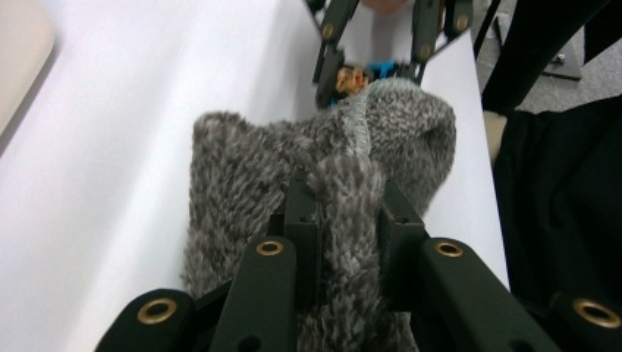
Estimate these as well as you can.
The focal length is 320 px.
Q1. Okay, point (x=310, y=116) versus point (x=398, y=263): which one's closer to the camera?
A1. point (x=398, y=263)

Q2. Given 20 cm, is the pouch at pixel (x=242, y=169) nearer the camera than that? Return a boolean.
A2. true

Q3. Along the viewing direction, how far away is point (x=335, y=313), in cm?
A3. 7.0 cm

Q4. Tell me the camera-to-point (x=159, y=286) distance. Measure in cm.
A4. 17.5 cm

